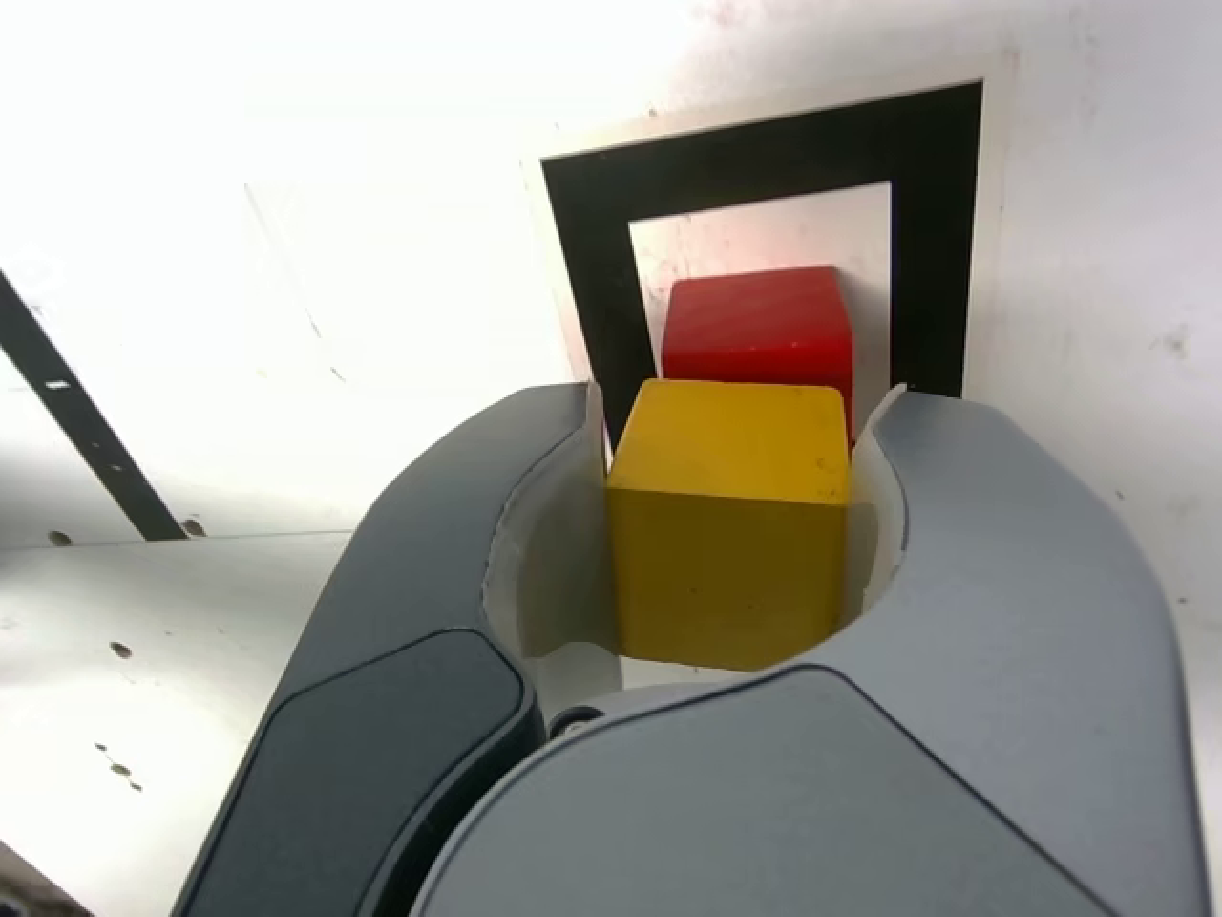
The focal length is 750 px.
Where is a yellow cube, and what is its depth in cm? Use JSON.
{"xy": [728, 482], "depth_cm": 11.7}
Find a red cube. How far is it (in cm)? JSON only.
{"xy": [770, 325], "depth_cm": 15.7}
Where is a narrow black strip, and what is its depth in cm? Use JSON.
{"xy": [27, 344], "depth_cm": 23.5}
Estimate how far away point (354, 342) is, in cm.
21.6
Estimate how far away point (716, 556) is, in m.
0.119
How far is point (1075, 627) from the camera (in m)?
0.064
